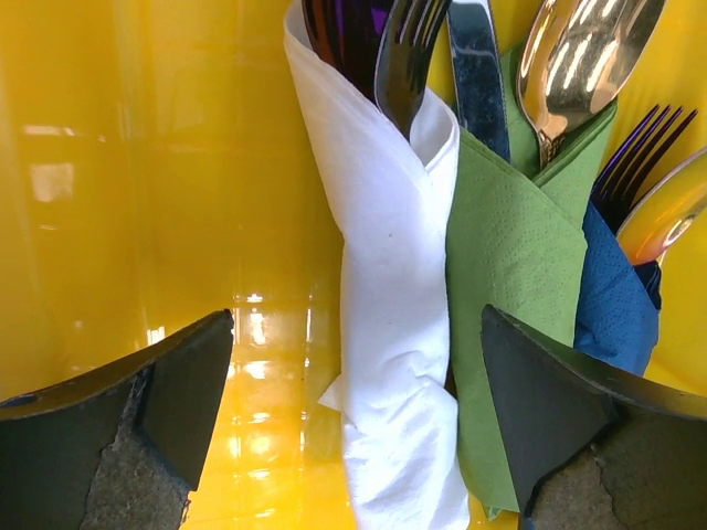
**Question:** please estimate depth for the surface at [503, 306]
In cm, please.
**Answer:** 15.0 cm.

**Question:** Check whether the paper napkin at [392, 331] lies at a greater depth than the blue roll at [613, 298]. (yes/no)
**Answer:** No.

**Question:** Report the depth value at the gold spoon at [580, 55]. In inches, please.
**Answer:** The camera is 5.4 in from the gold spoon at [580, 55].

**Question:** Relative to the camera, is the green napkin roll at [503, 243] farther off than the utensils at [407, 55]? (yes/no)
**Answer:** Yes.

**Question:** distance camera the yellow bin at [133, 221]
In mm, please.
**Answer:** Around 138 mm.

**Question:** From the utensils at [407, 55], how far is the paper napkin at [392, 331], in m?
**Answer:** They're about 0.083 m apart.

